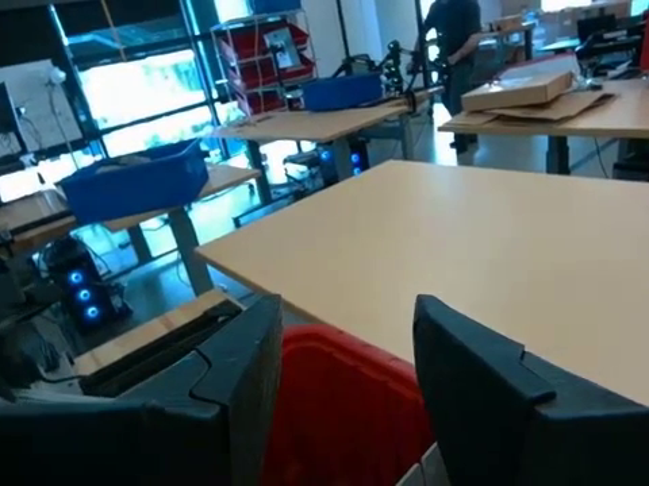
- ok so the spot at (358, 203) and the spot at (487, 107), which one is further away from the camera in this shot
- the spot at (487, 107)
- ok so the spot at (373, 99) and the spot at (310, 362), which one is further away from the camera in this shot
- the spot at (373, 99)
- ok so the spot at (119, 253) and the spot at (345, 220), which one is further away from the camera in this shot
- the spot at (119, 253)
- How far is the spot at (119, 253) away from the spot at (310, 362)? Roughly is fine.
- ~3298 millimeters
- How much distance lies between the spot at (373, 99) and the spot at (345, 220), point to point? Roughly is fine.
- ~2303 millimeters
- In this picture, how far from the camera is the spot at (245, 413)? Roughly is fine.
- ~70 millimeters
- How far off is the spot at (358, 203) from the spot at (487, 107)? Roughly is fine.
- ~836 millimeters
